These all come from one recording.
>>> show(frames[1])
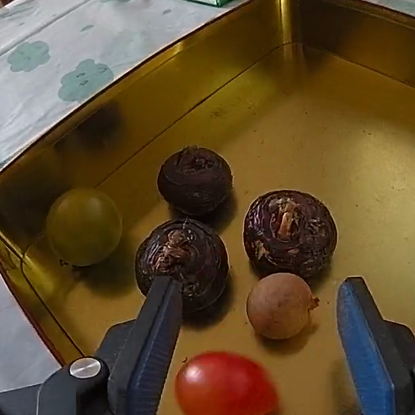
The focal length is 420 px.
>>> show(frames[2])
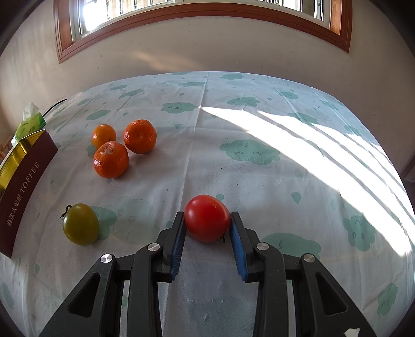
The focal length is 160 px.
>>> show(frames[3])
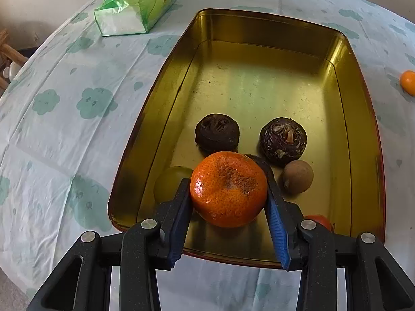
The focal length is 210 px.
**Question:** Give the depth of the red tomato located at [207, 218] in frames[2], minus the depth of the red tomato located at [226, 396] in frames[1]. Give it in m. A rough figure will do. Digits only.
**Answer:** -0.02

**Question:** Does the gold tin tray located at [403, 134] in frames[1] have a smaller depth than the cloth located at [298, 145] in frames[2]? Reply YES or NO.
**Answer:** NO.

